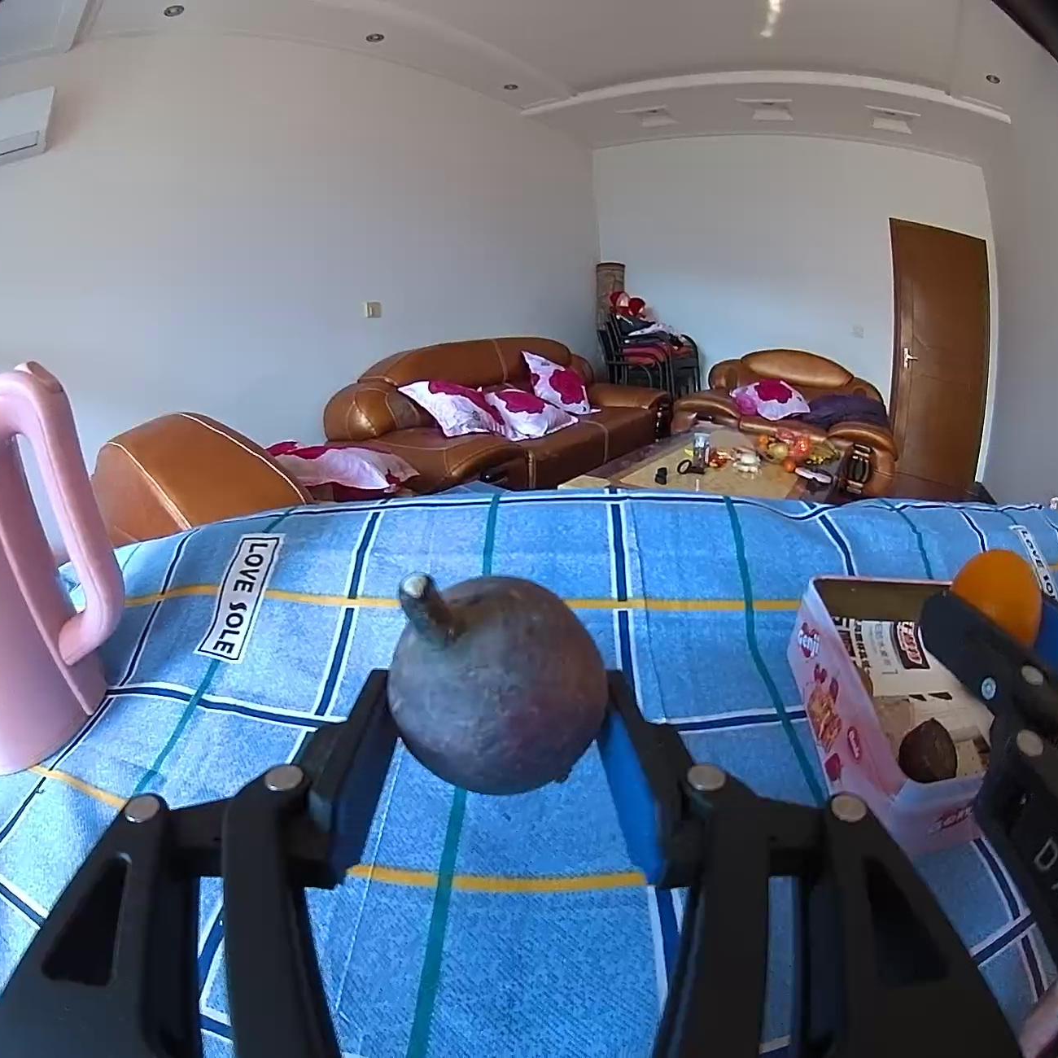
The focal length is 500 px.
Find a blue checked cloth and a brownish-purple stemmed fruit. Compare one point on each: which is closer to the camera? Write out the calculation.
Blue checked cloth: pixel (543, 946), depth ≈ 12.5 cm
Brownish-purple stemmed fruit: pixel (498, 692), depth ≈ 8.8 cm
Comparison: 8.8 < 12.5
Closer: brownish-purple stemmed fruit
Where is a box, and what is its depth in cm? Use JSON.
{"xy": [855, 762], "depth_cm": 14.4}
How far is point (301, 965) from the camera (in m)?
0.040
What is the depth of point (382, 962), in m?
0.120
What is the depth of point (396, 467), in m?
1.499
